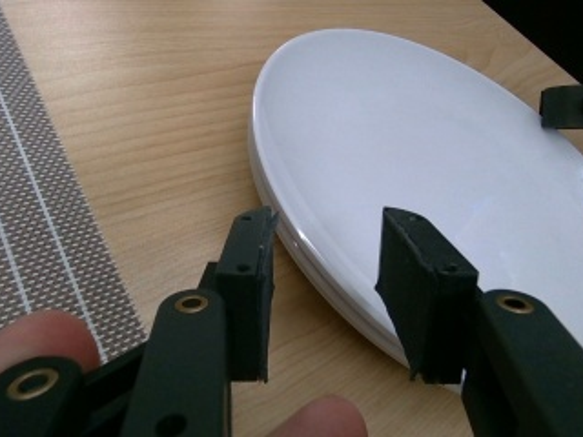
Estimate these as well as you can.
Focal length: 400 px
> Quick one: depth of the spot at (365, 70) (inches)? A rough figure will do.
~8 inches
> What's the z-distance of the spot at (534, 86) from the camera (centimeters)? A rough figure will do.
~36 centimeters
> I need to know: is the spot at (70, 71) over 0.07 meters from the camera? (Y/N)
Y
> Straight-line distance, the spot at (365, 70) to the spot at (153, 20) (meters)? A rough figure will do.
~0.12 meters
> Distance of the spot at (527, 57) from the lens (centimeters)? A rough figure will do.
~40 centimeters
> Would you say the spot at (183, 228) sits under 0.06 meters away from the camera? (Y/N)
N
